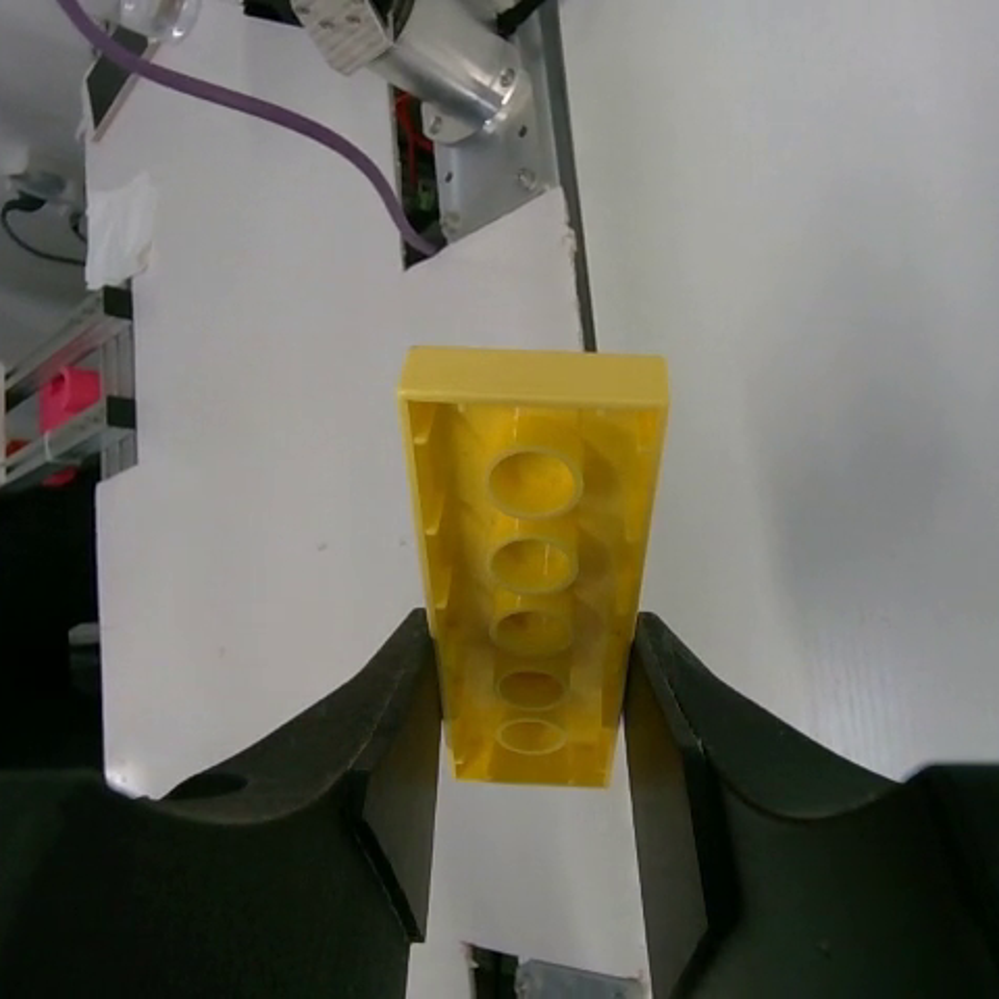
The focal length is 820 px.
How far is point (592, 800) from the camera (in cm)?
41.1
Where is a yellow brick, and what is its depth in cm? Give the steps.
Pixel: (535, 521)
Edge pixels: (421, 562), (644, 573)
Apparent size = sqrt((644 - 421)^2 + (573 - 562)^2) = 223 px
True size ≈ 3.1 cm
Distance from the camera = focal length * true size / apparent size = 820 * 3.1 / 223 = 11.4 cm
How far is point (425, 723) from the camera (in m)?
0.115
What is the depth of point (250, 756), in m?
0.084
